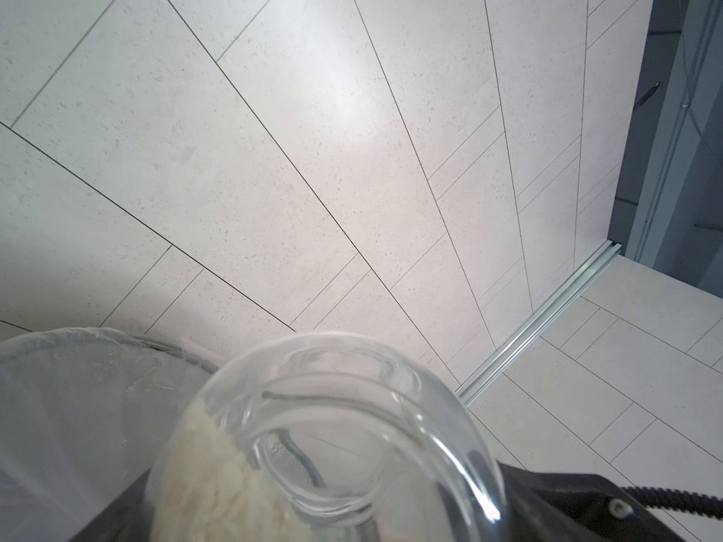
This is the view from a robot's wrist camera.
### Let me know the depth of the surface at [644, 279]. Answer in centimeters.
77.9 centimeters

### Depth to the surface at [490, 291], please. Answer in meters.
0.636 meters

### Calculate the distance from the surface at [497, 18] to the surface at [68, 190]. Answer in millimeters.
437 millimeters

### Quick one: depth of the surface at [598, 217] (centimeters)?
72.2 centimeters

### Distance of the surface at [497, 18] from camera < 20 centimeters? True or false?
false

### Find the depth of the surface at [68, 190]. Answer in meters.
0.217 meters

